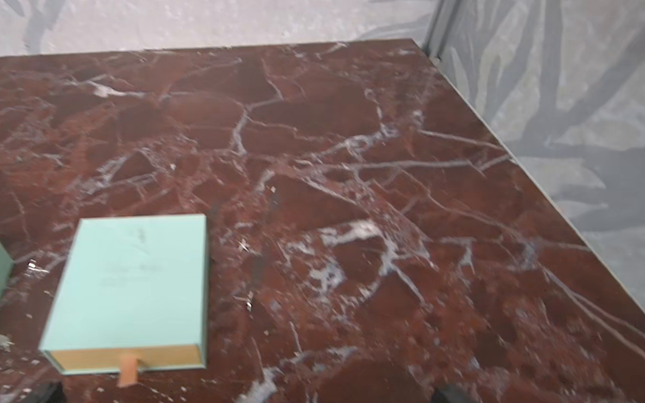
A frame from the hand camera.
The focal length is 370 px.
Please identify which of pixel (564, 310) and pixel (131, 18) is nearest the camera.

Pixel (564, 310).

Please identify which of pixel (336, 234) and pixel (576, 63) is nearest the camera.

Pixel (336, 234).

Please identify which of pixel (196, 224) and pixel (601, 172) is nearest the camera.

Pixel (196, 224).

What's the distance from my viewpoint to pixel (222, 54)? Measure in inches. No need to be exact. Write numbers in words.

Twenty inches.

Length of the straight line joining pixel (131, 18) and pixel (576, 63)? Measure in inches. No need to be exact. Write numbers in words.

Twenty-one inches.

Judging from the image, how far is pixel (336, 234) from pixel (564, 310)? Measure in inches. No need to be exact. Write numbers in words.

Seven inches.

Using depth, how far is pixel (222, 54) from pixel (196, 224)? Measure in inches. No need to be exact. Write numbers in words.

Thirteen inches.

